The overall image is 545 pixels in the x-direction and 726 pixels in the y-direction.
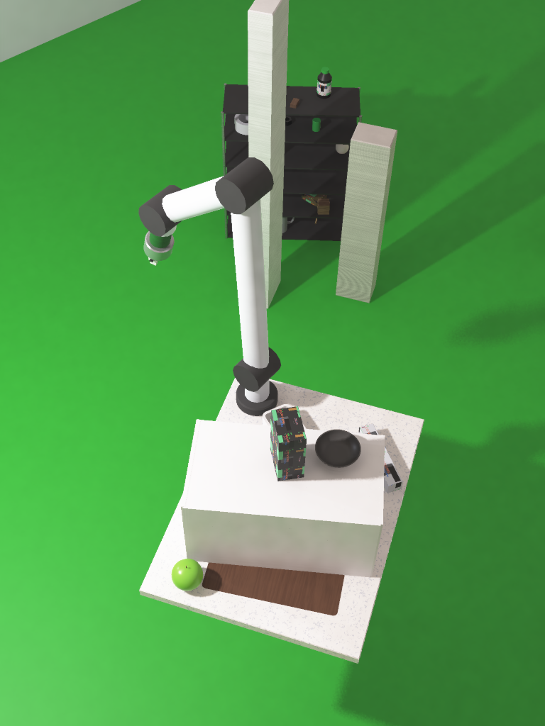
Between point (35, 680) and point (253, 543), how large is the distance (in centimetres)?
110.2

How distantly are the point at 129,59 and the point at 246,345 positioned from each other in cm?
321.3

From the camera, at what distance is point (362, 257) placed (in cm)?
382.1

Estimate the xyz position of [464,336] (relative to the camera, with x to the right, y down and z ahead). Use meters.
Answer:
(0.807, -0.112, 3.900)

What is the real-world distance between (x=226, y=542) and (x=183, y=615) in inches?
34.81

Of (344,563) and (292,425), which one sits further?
(344,563)

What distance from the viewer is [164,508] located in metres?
3.348

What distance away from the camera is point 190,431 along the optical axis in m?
3.567

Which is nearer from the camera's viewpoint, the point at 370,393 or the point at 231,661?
the point at 231,661

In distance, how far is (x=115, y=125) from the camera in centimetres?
479.4

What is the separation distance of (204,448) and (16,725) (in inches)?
47.89

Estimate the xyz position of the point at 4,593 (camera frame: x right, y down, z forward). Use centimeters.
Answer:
(-90.4, 77.9, 312.8)

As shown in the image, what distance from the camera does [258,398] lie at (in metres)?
2.685

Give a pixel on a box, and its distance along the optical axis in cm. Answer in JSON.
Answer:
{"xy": [287, 443], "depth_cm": 213.9}

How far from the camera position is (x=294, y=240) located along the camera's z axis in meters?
4.260

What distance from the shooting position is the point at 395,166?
461.3 centimetres

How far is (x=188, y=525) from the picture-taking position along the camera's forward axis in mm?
2266
